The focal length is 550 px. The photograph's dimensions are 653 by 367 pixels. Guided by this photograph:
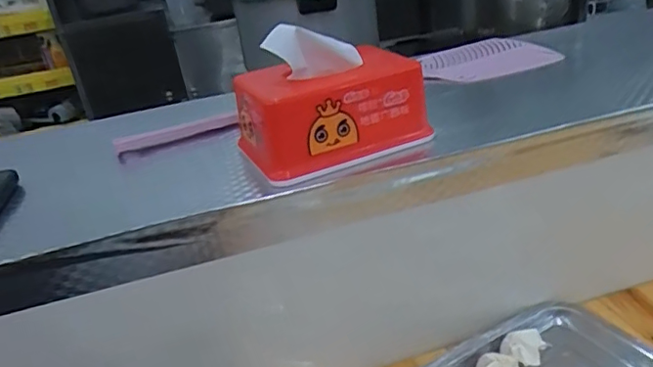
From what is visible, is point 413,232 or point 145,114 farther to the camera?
point 145,114

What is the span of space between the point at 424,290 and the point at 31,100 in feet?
6.88

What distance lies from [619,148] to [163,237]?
41.8 centimetres

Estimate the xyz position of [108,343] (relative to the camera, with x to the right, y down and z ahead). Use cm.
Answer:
(-17.8, 13.0, 44.9)

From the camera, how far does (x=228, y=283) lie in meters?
0.46

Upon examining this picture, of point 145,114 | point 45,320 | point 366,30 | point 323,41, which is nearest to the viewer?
point 45,320

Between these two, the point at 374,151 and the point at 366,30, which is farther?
the point at 366,30

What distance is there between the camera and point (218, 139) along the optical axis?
0.56m

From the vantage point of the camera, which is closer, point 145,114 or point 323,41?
point 323,41

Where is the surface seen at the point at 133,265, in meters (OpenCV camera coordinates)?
(-0.150, 0.064, 0.428)

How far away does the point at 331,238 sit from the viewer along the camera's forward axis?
471 mm

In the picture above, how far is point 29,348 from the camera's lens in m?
0.43

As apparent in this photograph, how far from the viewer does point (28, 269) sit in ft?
1.33

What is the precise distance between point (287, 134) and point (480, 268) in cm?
24.1

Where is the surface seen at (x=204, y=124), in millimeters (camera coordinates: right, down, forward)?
(-125, -61, 567)

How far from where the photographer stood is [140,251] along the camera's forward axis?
42.3 centimetres

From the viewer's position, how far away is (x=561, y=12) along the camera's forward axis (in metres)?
0.95

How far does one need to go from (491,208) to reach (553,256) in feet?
0.33

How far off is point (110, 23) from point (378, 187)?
5.494 feet

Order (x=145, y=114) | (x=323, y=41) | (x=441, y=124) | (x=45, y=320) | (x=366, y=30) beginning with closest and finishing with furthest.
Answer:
(x=45, y=320)
(x=323, y=41)
(x=441, y=124)
(x=145, y=114)
(x=366, y=30)

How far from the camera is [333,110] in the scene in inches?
17.27

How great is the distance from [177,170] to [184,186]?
0.73 inches

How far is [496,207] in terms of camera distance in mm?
503
